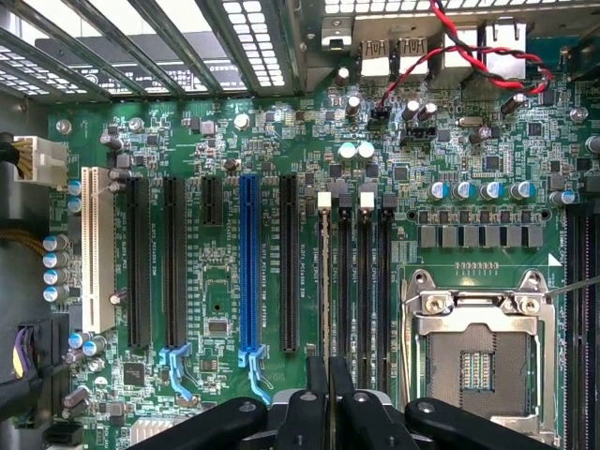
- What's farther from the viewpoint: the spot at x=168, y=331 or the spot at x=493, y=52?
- the spot at x=168, y=331
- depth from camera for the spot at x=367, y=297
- 0.193 m
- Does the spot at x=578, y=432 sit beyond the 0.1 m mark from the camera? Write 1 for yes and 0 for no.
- 1
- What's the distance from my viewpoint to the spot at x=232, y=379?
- 0.200 m
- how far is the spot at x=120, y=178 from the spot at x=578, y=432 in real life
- 0.271 m
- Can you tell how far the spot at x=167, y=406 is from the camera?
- 0.203 m
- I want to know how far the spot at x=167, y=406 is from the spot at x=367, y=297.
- 0.125 m
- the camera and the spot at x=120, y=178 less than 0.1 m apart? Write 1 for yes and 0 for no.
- 0
